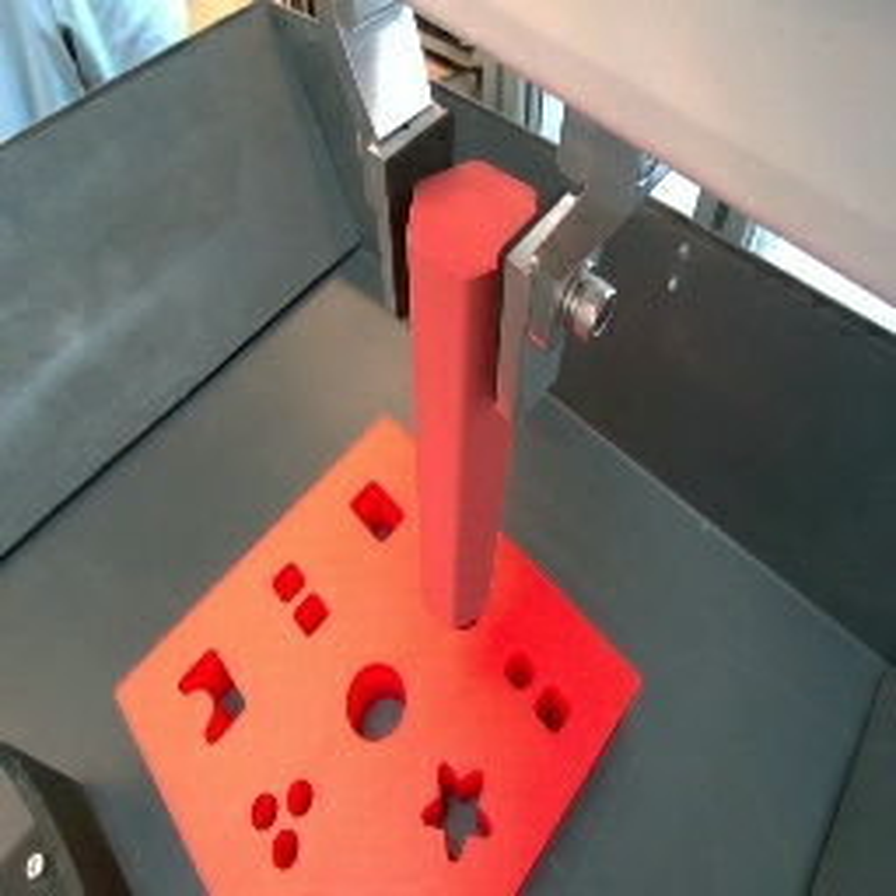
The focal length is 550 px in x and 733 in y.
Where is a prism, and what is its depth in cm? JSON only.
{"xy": [463, 390], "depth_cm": 13.8}
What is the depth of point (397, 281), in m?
0.143
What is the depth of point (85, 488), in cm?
46.6
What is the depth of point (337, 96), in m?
0.515
